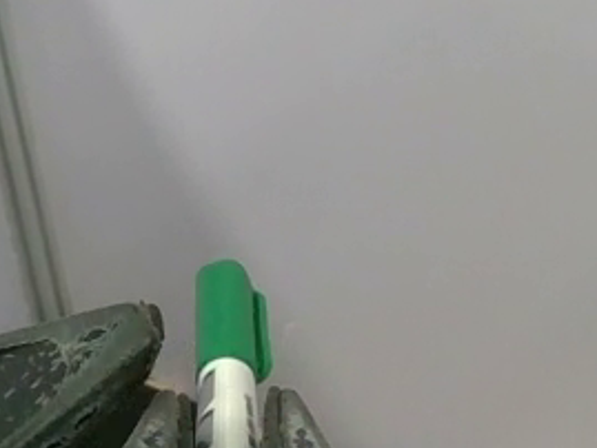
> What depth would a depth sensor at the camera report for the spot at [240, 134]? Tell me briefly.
Roughly 0.851 meters from the viewpoint.
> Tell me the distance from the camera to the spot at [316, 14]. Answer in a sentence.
I'd estimate 0.795 meters.
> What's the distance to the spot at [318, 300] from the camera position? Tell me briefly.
About 0.851 meters.
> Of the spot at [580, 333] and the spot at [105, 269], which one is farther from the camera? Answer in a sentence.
The spot at [105, 269] lies farther out.
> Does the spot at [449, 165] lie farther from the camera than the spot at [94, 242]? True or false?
false
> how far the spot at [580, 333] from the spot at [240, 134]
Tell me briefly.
Roughly 0.332 meters in a straight line.
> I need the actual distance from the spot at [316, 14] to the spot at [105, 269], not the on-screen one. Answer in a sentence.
They're about 0.340 meters apart.
